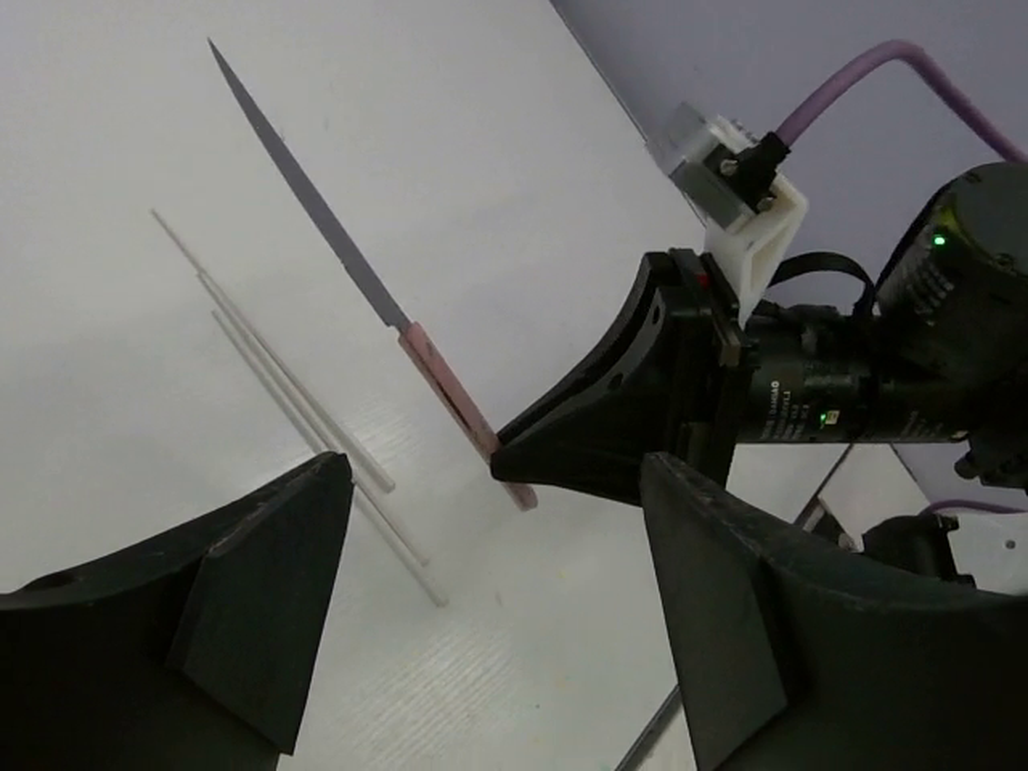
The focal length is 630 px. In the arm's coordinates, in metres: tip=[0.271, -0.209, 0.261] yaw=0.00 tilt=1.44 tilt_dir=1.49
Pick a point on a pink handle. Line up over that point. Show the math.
Pink handle: at (426, 357)
Spot straight below the gripper: (272, 627)
Error right in the image ~ 0.015 m
Error up in the image ~ 0.086 m
Image right, in the arm's axes = (cos(yaw), sin(yaw)) = (cos(0.00), sin(0.00)) = (1.000, 0.000)
Image up, in the arm's axes = (-sin(yaw), cos(yaw)) = (0.000, 1.000)
Move = error right * image right + error up * image up = 0.015 * (1.000, 0.000) + 0.086 * (0.000, 1.000) = (0.015, 0.086) m
New position = tip + move = (0.271, -0.209) + (0.015, 0.086) = (0.286, -0.123) m
Distance to move = sqrt(0.015**2 + 0.086**2) = 0.087 m
Lined up before moving (within 0.02 m)? 0.087 >= 0.02, so no
